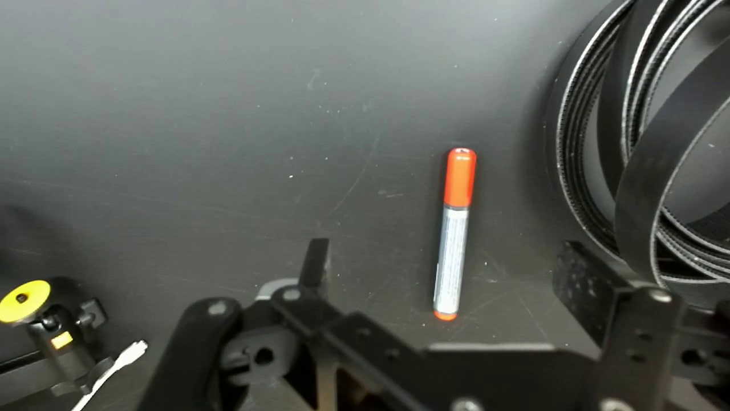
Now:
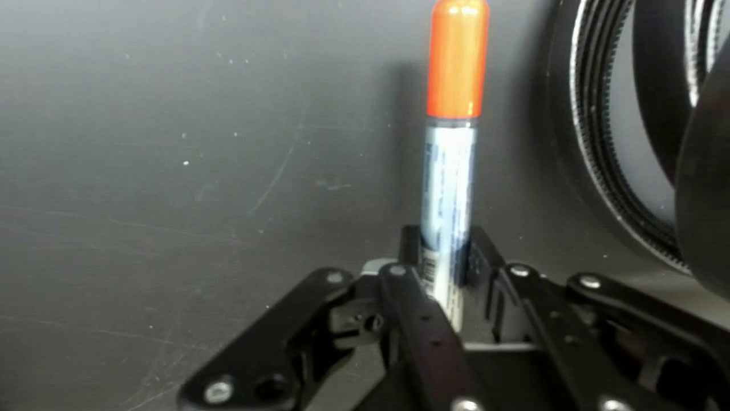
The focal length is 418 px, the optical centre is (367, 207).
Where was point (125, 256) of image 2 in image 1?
[244, 237]
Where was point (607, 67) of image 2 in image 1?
[582, 128]
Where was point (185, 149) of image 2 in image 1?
[291, 167]
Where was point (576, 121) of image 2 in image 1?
[558, 165]
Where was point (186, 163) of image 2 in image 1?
[291, 176]
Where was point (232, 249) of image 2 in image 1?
[317, 235]
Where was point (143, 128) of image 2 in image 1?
[264, 153]
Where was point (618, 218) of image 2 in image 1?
[583, 228]
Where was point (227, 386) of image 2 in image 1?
on the gripper
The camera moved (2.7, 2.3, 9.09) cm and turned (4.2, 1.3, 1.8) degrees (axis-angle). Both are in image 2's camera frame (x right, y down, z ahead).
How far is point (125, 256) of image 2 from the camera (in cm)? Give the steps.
Match in image 1: (244, 237)
Lens distortion: small
Corrected for the turn = (244, 237) rotated by (-4.2, -1.3, -1.8) degrees = (234, 272)
Shift in x = 234 - 125 = 109 px
Pixels from centre = 234 - 367 = -133 px
Depth = (focal length · move right - pixels from centre · move ahead) / shift = (418 · 2.7 - (-133) · 9.09) / 109 = (1128.6 - (-1208.97)) / 109 = 2337.57 / 109 = 21.4 cm
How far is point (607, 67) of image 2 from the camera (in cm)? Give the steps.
Match in image 1: (582, 128)
Lens distortion: small
Corrected for the turn = (582, 128) rotated by (-4.2, -1.3, -1.8) degrees = (566, 154)
Shift in y = 154 - 67 = 87 px
Pixels from centre = 154 - 207 = -53 px
Depth = (focal length · move down - pixels from centre · move ahead) / shift = (418 · 2.3 - (-53) · 9.09) / 87 = (961.4 - (-481.77)) / 87 = 1443.17 / 87 = 16.6 cm
